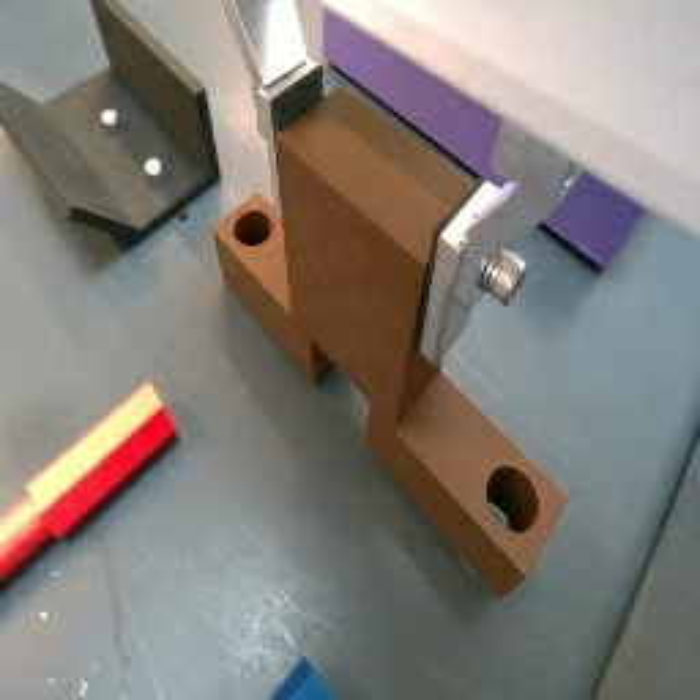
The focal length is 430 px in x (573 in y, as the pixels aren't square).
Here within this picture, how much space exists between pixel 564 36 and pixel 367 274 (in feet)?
0.25

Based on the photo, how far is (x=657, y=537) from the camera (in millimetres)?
192

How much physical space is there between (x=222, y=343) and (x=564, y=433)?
6.94 inches

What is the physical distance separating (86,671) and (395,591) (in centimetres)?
12.2

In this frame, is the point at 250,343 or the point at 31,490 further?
the point at 250,343

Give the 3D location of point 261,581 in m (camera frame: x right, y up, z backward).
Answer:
(-0.034, -0.072, -0.177)

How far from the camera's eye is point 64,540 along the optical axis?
0.18 meters

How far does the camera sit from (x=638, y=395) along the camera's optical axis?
221mm

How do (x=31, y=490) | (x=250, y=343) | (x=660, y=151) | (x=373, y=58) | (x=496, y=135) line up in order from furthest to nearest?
1. (x=373, y=58)
2. (x=496, y=135)
3. (x=250, y=343)
4. (x=31, y=490)
5. (x=660, y=151)

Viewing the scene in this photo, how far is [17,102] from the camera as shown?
256mm

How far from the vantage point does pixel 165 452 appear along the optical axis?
7.77 inches

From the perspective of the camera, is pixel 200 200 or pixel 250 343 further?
pixel 200 200

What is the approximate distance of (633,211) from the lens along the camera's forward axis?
222mm

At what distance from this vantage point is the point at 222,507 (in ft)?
0.62

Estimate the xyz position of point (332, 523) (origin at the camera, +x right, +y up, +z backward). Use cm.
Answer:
(-0.4, -5.8, -18.8)

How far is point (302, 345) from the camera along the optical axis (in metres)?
0.20

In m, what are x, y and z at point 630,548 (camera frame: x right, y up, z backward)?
(0.129, -0.067, -0.189)

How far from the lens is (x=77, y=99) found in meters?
0.29

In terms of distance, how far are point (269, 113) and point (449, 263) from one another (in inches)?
2.71

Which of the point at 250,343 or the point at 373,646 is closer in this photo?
the point at 373,646

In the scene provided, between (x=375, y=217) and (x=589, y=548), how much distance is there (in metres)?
0.15

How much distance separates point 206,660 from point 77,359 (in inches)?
5.09

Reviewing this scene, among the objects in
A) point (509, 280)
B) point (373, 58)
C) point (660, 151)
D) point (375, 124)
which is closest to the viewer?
point (660, 151)
